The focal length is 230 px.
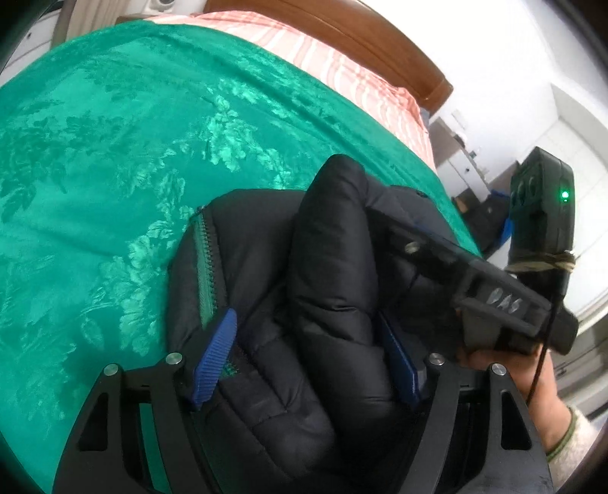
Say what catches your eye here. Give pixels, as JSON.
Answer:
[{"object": "black puffer jacket", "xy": [289, 304]}]

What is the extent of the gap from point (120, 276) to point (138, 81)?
307 mm

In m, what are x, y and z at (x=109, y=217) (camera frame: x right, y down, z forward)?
(-0.146, -0.025, 0.135)

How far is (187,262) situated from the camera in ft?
0.443

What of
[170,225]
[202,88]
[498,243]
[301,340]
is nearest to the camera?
[301,340]

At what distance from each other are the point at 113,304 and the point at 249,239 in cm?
10.3

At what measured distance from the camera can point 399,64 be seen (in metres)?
1.156

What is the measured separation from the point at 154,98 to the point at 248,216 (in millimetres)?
251

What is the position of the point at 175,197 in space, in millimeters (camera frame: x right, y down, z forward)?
(-107, -45, 180)

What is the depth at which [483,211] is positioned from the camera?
4.570ft

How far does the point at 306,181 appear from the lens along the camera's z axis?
1.001ft

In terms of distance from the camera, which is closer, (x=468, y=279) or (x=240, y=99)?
(x=468, y=279)

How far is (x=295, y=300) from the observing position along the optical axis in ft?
0.375

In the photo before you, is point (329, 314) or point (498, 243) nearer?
point (329, 314)

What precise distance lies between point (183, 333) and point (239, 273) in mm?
48

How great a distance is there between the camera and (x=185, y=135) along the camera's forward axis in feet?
0.726

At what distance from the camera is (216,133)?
0.252 m

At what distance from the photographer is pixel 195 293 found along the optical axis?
124mm
